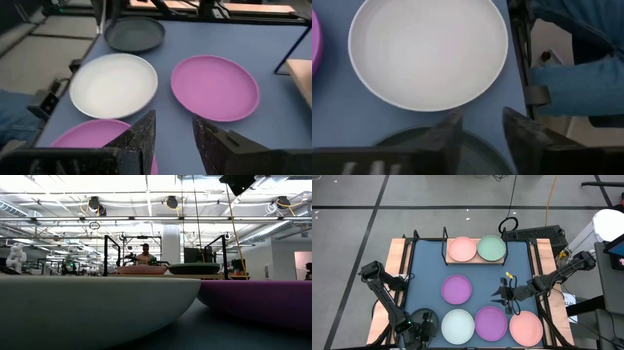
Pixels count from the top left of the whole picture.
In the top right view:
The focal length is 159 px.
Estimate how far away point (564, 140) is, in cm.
6.2
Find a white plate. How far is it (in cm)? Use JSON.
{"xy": [429, 51], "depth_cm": 21.3}
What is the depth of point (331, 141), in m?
0.17
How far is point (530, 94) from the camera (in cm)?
21.5
